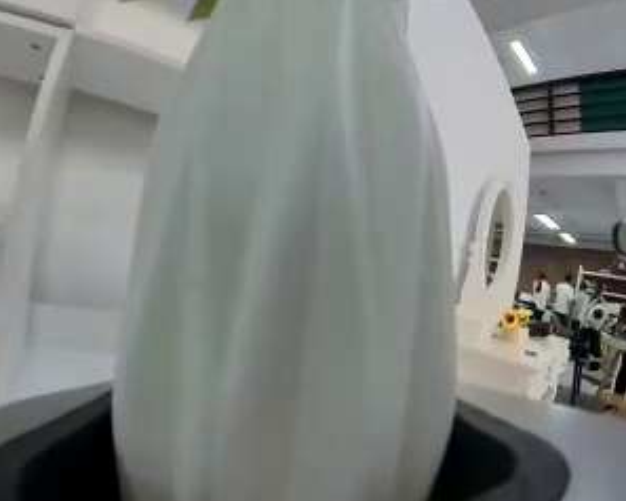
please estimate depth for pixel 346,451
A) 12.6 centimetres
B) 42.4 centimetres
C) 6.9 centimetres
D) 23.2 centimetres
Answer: C) 6.9 centimetres
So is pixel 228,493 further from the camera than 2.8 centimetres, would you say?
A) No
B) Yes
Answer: B) Yes
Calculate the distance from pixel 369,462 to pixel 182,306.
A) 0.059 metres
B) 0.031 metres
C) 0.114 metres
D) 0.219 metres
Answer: A) 0.059 metres
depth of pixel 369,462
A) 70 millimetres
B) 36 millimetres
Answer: A) 70 millimetres
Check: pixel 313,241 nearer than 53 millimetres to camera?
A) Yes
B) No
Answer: B) No
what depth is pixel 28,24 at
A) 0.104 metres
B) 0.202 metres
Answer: B) 0.202 metres
